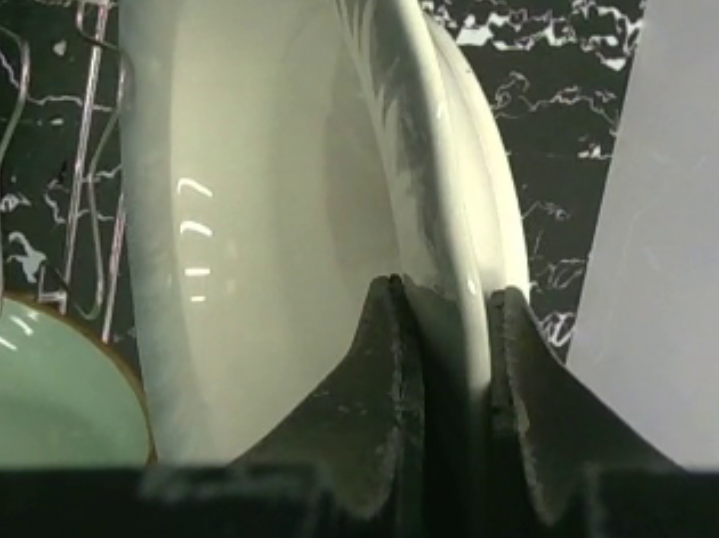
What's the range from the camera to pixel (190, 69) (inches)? 9.4 inches
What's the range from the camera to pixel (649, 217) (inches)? 24.3 inches
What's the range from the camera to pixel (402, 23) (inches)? 4.4 inches
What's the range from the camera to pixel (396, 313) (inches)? 4.9 inches
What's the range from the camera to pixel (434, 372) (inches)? 4.2 inches
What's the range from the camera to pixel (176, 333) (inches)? 10.8 inches
